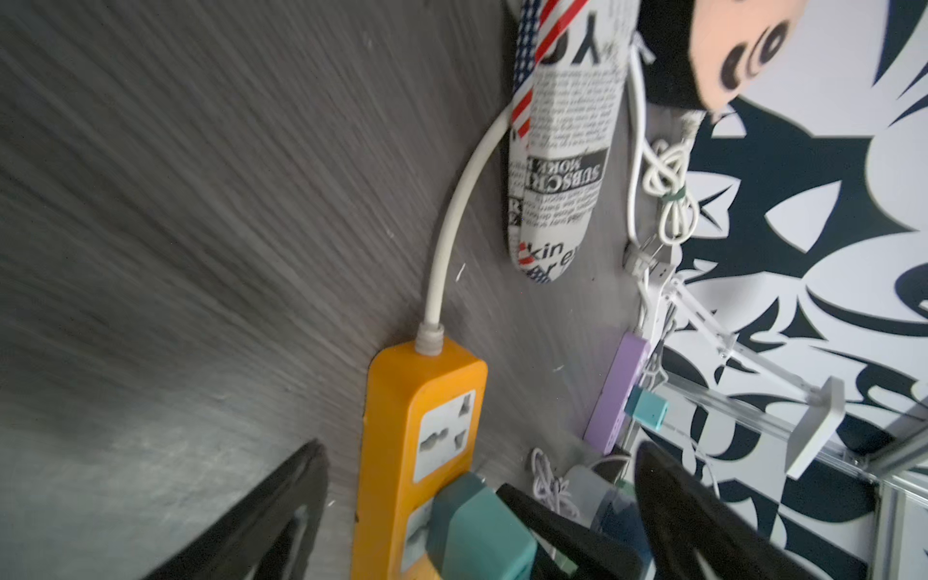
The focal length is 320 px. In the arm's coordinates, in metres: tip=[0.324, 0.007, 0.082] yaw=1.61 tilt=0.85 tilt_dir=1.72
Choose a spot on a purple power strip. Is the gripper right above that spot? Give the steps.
Purple power strip: at (630, 359)
Where the gripper would land: (391, 396)
Offset right in the picture ≈ 0.370 m
Offset up in the picture ≈ -0.181 m (measured in the arm's xy plane; from this camera angle, the point appears above the landing spot)
Picture right, in the arm's axes = (cos(yaw), sin(yaw)) = (cos(1.61), sin(1.61)) = (-0.039, 0.999)
Picture up, in the arm's axes = (-sin(yaw), cos(yaw)) = (-0.999, -0.039)
Move = offset right * picture right + offset up * picture up = 0.370 * (-0.039, 0.999) + (-0.181) * (-0.999, -0.039) = (0.166, 0.377) m
Target = tip + move = (0.324, 0.007) + (0.166, 0.377) = (0.490, 0.384) m
Distance to move = sqrt(0.166^2 + 0.377^2) = 0.412 m
Lined up (within 0.02 m)? 0.412 >= 0.02, so no
